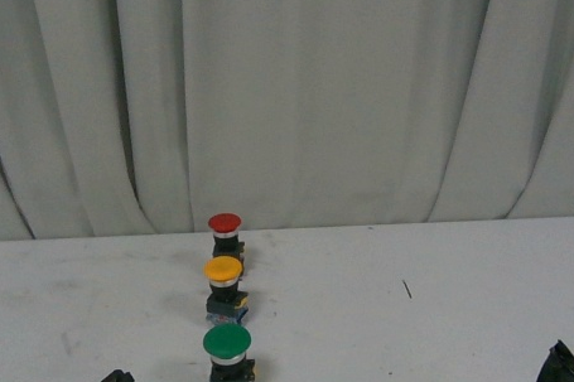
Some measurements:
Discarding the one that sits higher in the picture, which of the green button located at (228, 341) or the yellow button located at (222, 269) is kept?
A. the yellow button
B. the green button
B. the green button
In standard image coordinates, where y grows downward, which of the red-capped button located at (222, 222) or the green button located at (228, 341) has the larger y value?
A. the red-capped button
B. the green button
B. the green button
